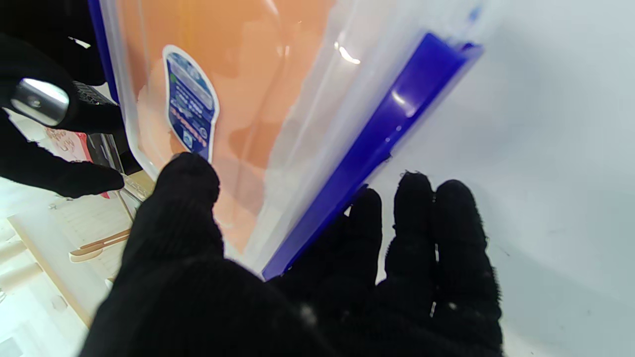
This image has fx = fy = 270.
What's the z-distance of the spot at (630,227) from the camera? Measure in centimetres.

11.9 cm

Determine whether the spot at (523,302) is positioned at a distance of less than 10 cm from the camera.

no

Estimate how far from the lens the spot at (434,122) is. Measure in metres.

0.143 m

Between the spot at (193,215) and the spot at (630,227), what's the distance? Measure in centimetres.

18.0 cm

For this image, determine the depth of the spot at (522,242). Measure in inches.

5.9 in

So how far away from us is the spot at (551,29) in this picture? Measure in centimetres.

10.2 cm

